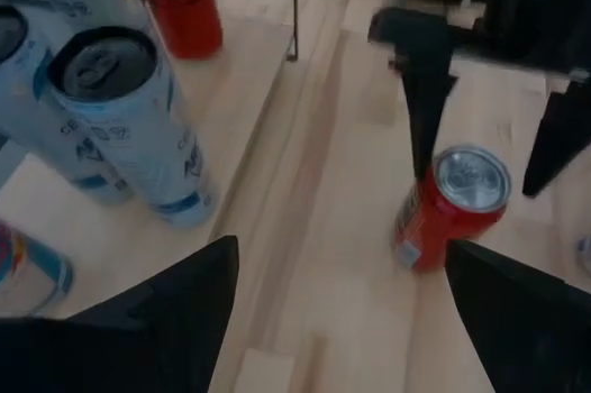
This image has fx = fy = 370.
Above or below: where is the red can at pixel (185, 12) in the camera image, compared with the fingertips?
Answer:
above
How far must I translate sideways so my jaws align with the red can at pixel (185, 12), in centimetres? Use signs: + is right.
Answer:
-13.9
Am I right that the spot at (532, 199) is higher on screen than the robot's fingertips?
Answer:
yes
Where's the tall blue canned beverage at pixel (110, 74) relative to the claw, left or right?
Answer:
left
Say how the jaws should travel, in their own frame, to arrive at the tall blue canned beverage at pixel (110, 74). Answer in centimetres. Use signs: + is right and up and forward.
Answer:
(-11.6, 5.0, 9.5)
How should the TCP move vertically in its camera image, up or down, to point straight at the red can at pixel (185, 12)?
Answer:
up
